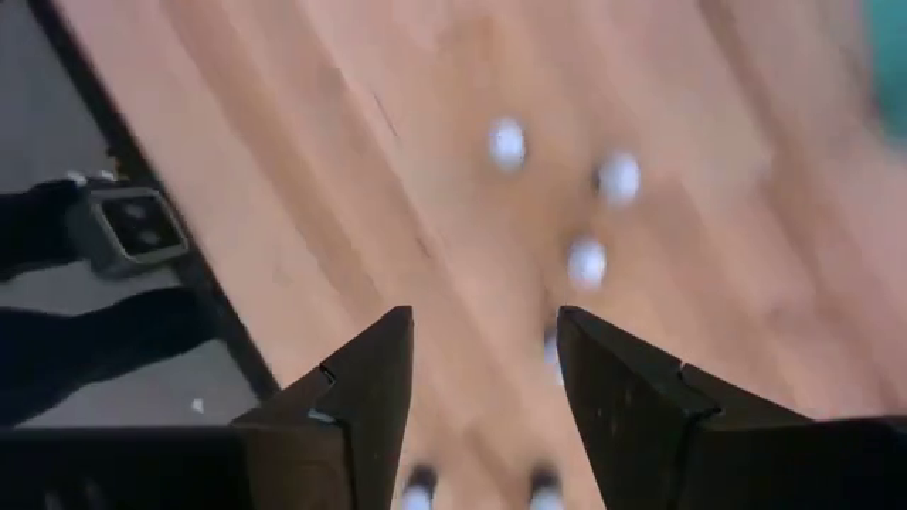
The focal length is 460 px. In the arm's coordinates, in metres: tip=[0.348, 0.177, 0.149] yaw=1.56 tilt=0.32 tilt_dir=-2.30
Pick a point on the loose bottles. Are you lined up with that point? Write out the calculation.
Loose bottles: pixel (587, 262)
Spot straight below the gripper: (537, 245)
Gap right in the image ~ 0.025 m
Gap up in the image ~ -0.002 m
Image right, in the arm's axes = (cos(yaw), sin(yaw)) = (cos(1.56), sin(1.56)) = (0.011, 1.000)
Image up, in the arm's axes = (-sin(yaw), cos(yaw)) = (-1.000, 0.011)
Move = gap right * image right + gap up * image up = 0.025 * (0.011, 1.000) + (-0.002) * (-1.000, 0.011) = (0.002, 0.025) m
New position = tip + move = (0.348, 0.177) + (0.002, 0.025) = (0.350, 0.202) m
Length of the move = sqrt(0.002**2 + 0.025**2) = 0.025 m
Lined up (within 0.02 m)? 0.025 >= 0.02, so no
